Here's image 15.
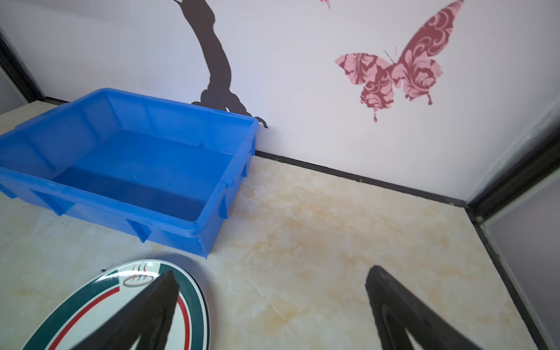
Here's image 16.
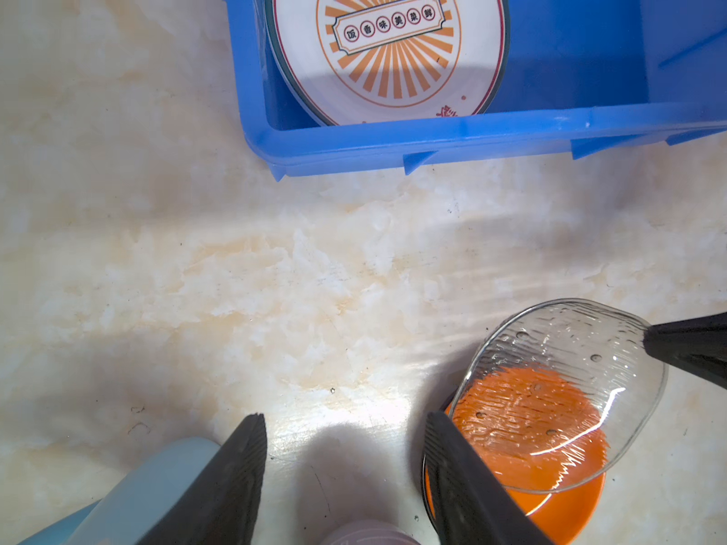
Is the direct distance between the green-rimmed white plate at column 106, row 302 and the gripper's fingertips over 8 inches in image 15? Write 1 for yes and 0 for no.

1

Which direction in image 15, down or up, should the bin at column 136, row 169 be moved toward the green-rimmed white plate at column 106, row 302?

down

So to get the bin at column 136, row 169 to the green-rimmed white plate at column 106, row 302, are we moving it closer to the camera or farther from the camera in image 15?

closer

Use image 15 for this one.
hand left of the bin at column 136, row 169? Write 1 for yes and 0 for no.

0

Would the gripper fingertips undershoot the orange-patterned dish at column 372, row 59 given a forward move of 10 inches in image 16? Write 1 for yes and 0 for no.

0

